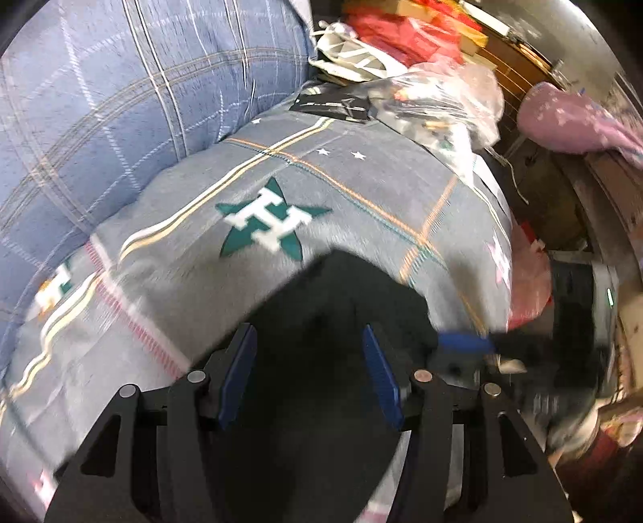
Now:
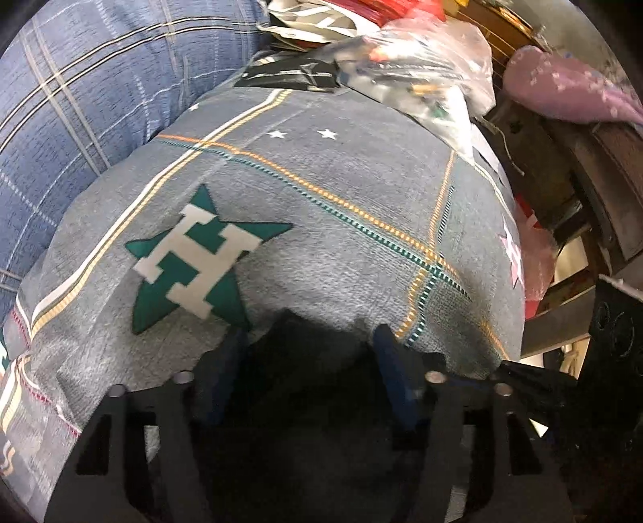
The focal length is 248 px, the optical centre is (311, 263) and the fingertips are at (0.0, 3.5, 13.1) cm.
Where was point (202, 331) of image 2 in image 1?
[272, 259]
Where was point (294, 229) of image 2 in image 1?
[333, 213]
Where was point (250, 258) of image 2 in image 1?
[305, 227]
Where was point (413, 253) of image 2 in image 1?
[409, 238]
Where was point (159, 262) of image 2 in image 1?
[245, 218]
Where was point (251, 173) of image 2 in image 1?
[305, 175]
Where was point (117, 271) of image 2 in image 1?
[208, 221]
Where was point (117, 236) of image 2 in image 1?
[208, 200]
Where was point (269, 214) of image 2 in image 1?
[318, 202]
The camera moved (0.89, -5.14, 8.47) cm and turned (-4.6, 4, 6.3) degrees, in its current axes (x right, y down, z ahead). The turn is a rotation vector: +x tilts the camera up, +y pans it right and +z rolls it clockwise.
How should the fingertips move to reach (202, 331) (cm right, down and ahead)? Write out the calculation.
In image 1: (272, 259)
Lens distortion: noticeable, but triangulation still works here
With the camera's turn undone = (272, 259) rotated by (4.6, -4, -6.3) degrees = (253, 244)
Disparity in y = 244 - 331 = -87 px
Pixels from centre = 244 - 263 = -19 px
Depth = (focal length * move down - pixels from centre * move ahead) / disparity = (248 * (-5.14) - (-19) * 8.47) / (-87) = (-1274.72 - (-160.93)) / (-87) = -1113.79 / (-87) = 12.8 cm
Right of the camera ≈ -6.2 cm
Down from the camera ≈ 3.9 cm
From the fingertips = (right, down, depth) - fingertips = (-6.2, 3.9, 12.8) - (0.0, 3.5, 13.1) = (-6.2, 0.4, -0.3) cm
Between the fingers? no
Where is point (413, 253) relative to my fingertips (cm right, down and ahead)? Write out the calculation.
In image 1: (409, 238)
Lens distortion: small
With the camera's turn undone = (409, 238) rotated by (4.6, -4, -6.3) degrees = (386, 209)
Disparity in y = 209 - 253 = -44 px
Pixels from centre = 209 - 263 = -54 px
Depth = (focal length * move down - pixels from centre * move ahead) / disparity = (248 * (-5.14) - (-54) * 8.47) / (-44) = (-1274.72 - (-457.38)) / (-44) = -817.34 / (-44) = 18.6 cm
Right of the camera ≈ 8.2 cm
Down from the camera ≈ -0.8 cm
From the fingertips = (right, down, depth) - fingertips = (8.2, -0.8, 18.6) - (0.0, 3.5, 13.1) = (8.2, -4.3, 5.5) cm
Between the fingers? no
